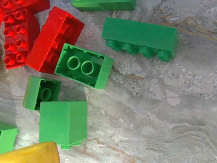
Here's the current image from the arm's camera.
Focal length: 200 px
you're the gripper. is the green cube brick @ x=63, y=123 less than 2 in from your fingertips? True or false?
False
